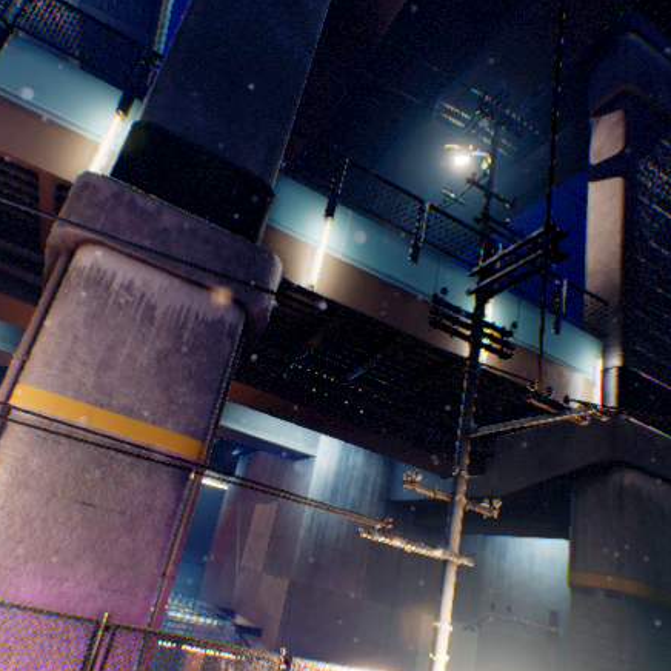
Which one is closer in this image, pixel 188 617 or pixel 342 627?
pixel 188 617

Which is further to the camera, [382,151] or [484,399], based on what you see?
[382,151]

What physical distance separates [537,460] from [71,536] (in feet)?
42.4

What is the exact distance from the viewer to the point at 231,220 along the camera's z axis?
1014 centimetres

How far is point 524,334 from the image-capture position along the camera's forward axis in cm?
1438

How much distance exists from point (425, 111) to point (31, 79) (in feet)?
66.5

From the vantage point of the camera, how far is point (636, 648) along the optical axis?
38.9 ft

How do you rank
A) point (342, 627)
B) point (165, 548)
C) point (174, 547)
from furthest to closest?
1. point (342, 627)
2. point (174, 547)
3. point (165, 548)

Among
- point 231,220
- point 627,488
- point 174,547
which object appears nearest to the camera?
point 174,547

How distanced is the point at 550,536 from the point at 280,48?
1638 centimetres

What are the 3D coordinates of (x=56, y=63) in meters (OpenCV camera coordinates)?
(-5.76, -5.50, 10.18)

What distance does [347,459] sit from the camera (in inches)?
804

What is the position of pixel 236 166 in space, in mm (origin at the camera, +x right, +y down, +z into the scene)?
(-2158, -3494, 10699)

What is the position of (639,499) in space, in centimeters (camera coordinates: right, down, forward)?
(784, 437, 1344)

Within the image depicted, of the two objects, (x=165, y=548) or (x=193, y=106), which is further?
(x=193, y=106)

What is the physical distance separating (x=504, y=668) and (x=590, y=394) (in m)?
14.0

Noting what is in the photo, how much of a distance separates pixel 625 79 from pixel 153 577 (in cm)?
2243

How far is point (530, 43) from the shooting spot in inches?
849

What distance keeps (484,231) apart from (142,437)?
11996 millimetres

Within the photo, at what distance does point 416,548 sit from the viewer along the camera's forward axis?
713 cm

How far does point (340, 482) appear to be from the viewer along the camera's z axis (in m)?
19.9

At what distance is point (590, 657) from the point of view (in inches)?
473

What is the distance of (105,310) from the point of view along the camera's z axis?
27.3ft
